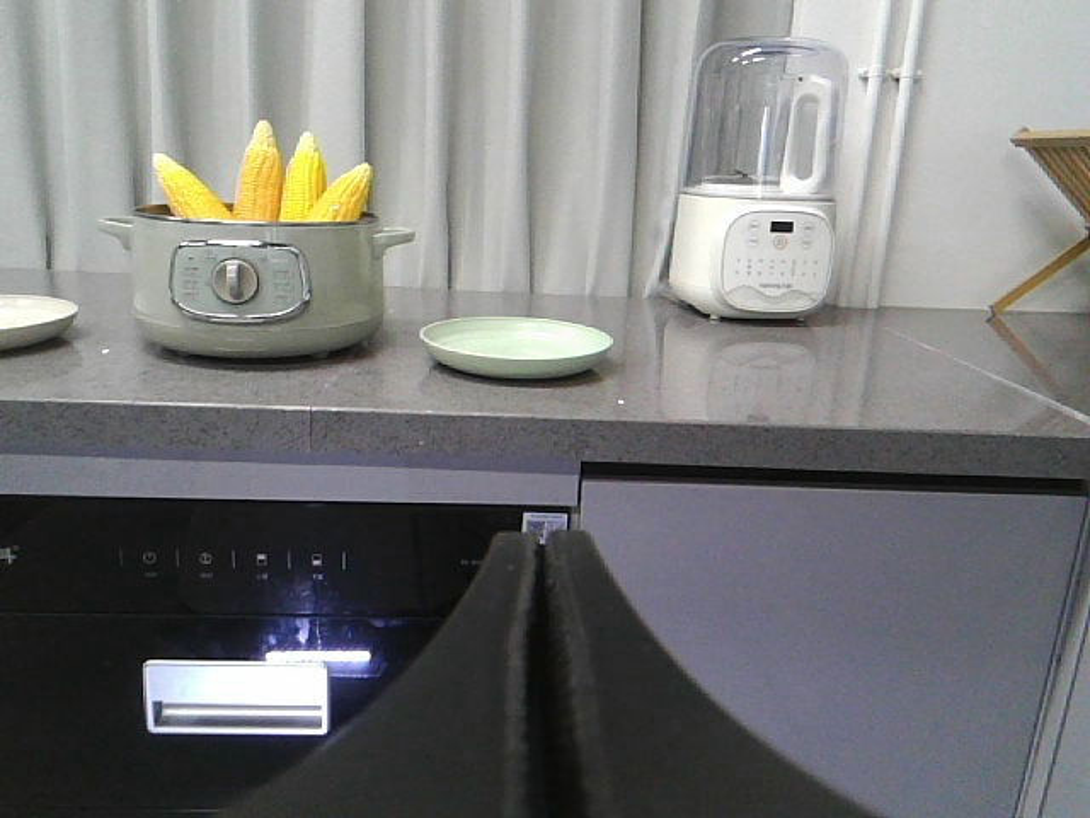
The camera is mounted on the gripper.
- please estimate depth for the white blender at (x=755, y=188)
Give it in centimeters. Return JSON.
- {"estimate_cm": 113.7}
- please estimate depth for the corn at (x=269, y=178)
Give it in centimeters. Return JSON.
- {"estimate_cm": 93.2}
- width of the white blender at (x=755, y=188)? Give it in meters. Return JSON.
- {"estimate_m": 0.215}
